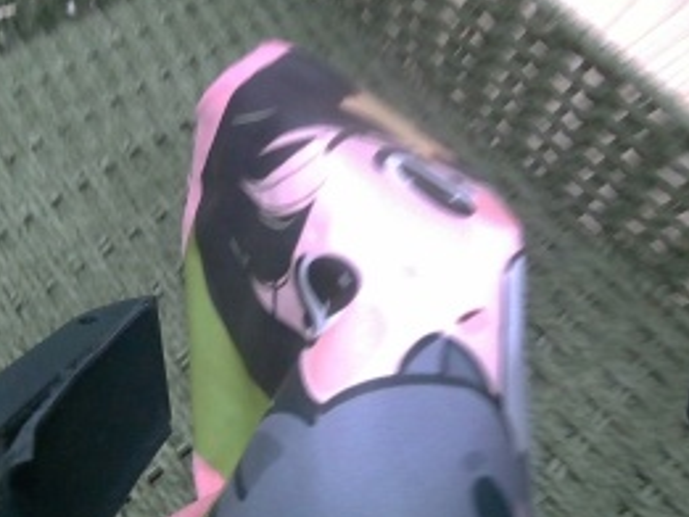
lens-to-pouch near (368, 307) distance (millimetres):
100
